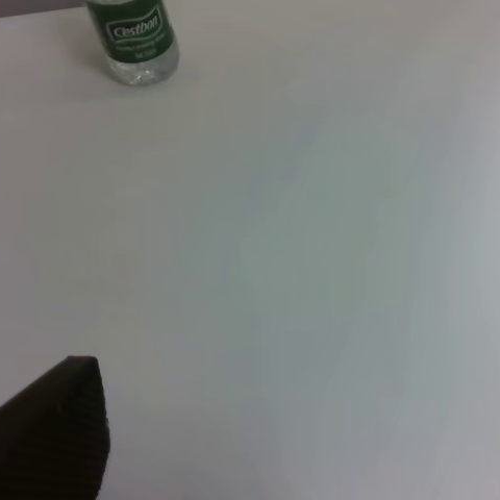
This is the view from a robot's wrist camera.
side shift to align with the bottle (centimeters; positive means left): +12.0
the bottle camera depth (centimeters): 44.5
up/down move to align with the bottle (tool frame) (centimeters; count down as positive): -3.9
